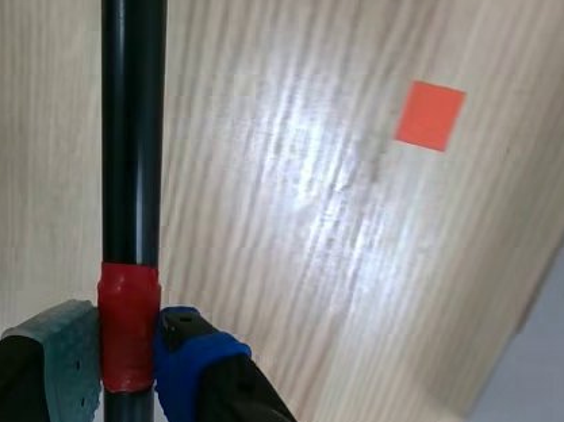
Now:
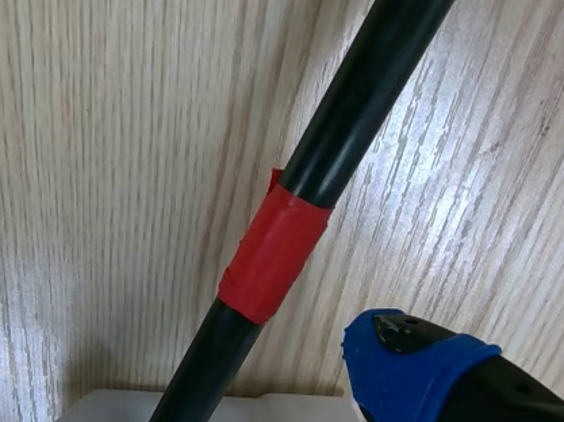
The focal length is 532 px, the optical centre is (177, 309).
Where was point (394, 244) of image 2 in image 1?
[281, 252]
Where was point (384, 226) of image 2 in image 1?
[274, 238]
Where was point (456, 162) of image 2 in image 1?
[320, 197]
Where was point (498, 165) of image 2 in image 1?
[347, 200]
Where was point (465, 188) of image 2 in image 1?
[327, 215]
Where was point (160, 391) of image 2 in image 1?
hidden
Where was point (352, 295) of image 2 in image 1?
[254, 289]
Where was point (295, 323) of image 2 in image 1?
[214, 309]
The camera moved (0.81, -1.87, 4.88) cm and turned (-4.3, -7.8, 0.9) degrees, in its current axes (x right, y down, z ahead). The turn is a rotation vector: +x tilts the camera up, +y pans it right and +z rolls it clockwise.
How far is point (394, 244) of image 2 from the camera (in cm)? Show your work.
Same point in image 1: (281, 252)
Lens distortion: small
With the camera's turn undone = (281, 252) rotated by (4.3, 7.8, -0.9) degrees = (359, 206)
Disparity in y = 206 - 244 = -38 px
Pixels from centre = 206 - 309 = -103 px
Depth = (focal length * move down - pixels from centre * move ahead) / disparity = (532 * (-1.87) - (-103) * 4.88) / (-38) = (-994.84 - (-502.64)) / (-38) = -492.2 / (-38) = 13.0 cm
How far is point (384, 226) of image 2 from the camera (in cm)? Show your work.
Same point in image 1: (274, 238)
Lens distortion: small
With the camera's turn undone = (274, 238) rotated by (4.3, 7.8, -0.9) degrees = (352, 191)
Disparity in y = 191 - 226 = -35 px
Pixels from centre = 191 - 309 = -118 px
Depth = (focal length * move down - pixels from centre * move ahead) / disparity = (532 * (-1.87) - (-118) * 4.88) / (-35) = (-994.84 - (-575.84)) / (-35) = -419 / (-35) = 12.0 cm
